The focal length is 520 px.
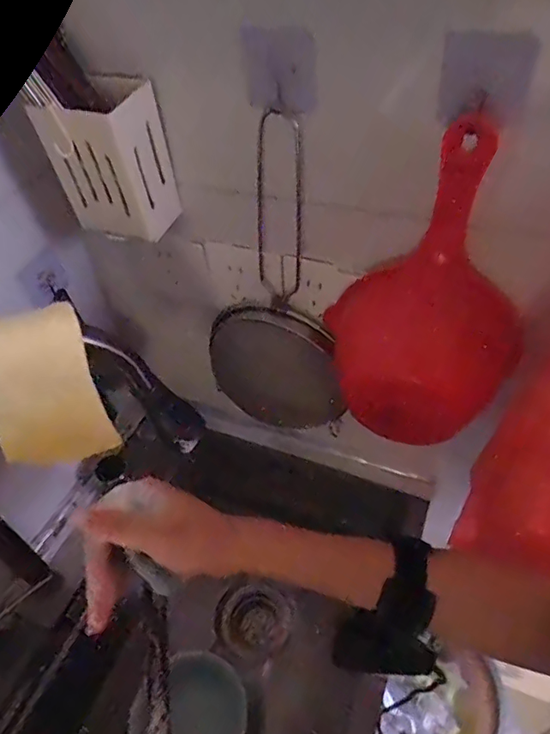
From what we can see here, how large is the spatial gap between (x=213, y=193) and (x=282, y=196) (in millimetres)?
70

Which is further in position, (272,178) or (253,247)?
(253,247)

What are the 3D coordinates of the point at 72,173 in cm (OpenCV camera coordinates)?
(-17.8, -16.9, 45.2)

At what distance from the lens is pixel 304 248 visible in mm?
494

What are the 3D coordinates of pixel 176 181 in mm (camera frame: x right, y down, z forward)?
(-93, -177, 491)

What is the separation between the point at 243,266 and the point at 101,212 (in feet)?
0.477

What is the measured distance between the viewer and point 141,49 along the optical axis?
0.412 metres

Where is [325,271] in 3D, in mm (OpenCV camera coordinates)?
(50, -93, 502)

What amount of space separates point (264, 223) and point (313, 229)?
5.0 centimetres

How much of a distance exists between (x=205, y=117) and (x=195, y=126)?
14 mm

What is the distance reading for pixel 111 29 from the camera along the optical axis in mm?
413

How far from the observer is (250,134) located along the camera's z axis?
0.427 metres

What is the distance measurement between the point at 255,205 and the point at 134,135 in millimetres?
121

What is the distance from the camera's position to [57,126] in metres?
0.417

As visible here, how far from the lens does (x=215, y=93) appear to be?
1.363 feet

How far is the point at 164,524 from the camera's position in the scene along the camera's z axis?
34.9 cm

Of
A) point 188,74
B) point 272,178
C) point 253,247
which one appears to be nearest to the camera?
point 188,74

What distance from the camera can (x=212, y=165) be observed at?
468 mm

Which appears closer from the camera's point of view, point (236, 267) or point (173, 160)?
point (173, 160)

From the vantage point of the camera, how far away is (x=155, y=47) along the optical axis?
0.408 meters

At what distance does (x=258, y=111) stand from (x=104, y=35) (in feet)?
0.464

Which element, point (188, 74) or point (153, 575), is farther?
point (188, 74)

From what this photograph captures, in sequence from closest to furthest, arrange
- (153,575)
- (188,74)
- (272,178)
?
(153,575) < (188,74) < (272,178)
